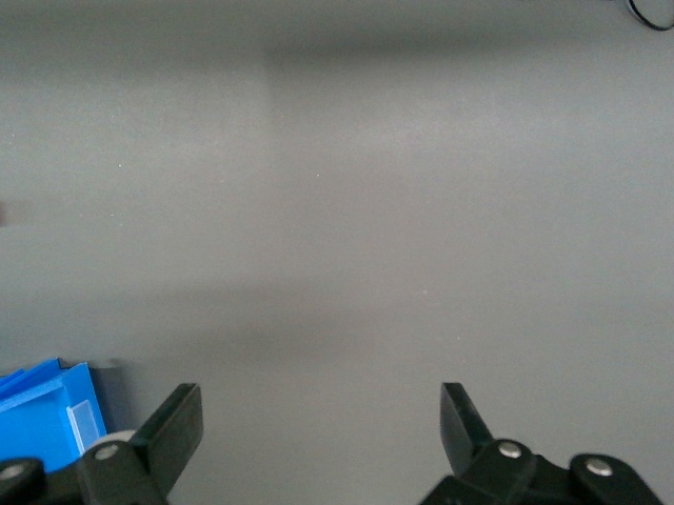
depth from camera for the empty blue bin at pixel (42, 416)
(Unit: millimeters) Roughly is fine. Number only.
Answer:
598
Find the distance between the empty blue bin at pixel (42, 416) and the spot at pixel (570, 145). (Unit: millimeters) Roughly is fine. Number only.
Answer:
841
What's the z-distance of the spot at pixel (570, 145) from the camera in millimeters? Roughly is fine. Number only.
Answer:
536
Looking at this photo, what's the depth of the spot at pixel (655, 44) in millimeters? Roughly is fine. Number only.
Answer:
509
